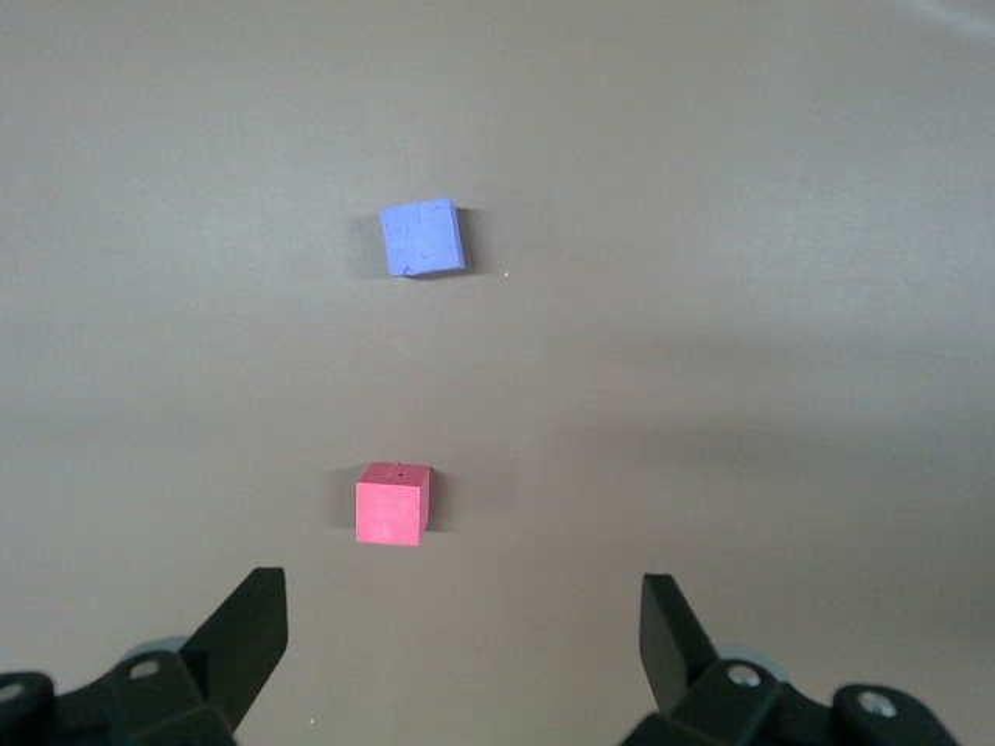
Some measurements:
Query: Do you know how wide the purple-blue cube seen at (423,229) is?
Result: Roughly 6.3 cm.
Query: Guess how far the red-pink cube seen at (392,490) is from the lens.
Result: Roughly 55.7 cm.
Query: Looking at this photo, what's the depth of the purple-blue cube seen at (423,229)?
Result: Roughly 51.8 cm.
